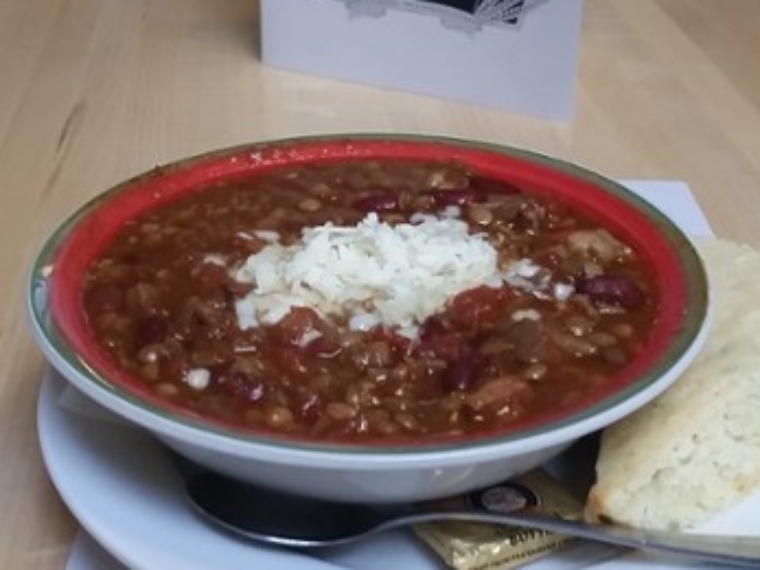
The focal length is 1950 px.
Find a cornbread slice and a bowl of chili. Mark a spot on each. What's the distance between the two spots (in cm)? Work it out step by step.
Cornbread slice: pixel (747, 391), depth ≈ 51.4 cm
Bowl of chili: pixel (369, 308), depth ≈ 53.9 cm
Gap in the image plane ≈ 10.2 cm
Depth gap = 53.9 - 51.4 = 2.5 cm
Total distance = sqrt(gap in the image plane^2 + depth gap^2) = sqrt(10.2^2 + 2.5^2) = 10.5 cm
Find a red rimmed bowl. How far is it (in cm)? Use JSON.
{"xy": [369, 452], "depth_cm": 46.5}
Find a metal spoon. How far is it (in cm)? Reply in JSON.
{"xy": [371, 520], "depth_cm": 49.6}
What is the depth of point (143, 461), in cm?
52.4
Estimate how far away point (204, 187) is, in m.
0.607
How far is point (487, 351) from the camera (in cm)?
51.2
